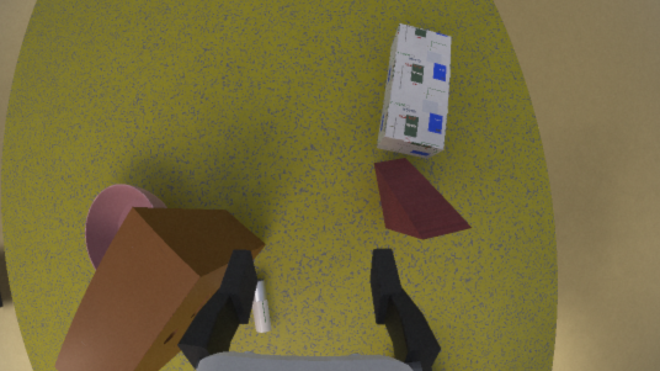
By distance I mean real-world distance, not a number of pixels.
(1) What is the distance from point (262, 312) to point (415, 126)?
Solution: around 0.294 meters
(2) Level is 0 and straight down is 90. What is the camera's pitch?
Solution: around 85°
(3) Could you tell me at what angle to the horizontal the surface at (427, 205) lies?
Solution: around 62°
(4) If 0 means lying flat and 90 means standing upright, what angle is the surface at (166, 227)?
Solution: around 90°
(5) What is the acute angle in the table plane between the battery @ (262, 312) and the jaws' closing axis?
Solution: around 85°
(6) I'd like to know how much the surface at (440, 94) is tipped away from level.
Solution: around 0°
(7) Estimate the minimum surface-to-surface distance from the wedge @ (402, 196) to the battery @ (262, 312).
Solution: around 0.169 meters
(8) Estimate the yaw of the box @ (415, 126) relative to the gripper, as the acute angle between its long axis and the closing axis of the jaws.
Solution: around 78°
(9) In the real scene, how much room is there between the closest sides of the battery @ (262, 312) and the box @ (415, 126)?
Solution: around 0.224 meters
